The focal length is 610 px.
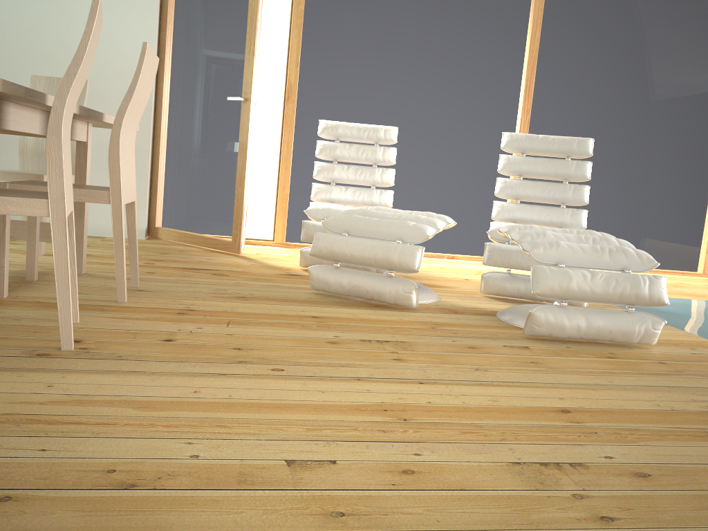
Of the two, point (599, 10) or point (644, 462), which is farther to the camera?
point (599, 10)

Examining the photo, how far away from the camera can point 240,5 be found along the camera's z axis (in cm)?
392

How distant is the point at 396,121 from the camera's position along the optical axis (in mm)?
4772

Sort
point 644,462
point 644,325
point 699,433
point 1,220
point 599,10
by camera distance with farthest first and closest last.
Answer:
point 599,10 > point 644,325 > point 1,220 > point 699,433 > point 644,462

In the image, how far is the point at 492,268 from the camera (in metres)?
4.62

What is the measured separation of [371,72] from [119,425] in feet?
12.6

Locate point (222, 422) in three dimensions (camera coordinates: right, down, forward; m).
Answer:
(-0.30, 0.40, 1.39)

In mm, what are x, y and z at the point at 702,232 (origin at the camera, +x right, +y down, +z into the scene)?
(3062, -127, 5379)

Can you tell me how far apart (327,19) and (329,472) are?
13.1 feet

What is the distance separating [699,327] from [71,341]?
2.85 meters

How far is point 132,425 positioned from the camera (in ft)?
4.37

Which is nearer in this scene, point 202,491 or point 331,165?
point 202,491

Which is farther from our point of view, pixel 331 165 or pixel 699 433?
pixel 331 165

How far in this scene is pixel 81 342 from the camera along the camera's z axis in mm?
1878

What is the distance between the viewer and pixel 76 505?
3.31 feet

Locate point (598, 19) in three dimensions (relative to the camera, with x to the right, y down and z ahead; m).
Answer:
(1.98, -1.84, 4.96)

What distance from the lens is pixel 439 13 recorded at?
4.72 meters

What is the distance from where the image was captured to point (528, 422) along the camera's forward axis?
1565 mm

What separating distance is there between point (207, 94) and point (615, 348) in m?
2.99

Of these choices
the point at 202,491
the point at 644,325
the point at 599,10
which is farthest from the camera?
the point at 599,10

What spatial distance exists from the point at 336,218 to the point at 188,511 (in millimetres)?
2098

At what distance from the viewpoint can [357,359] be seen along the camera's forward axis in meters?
1.97

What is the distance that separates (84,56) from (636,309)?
301 cm
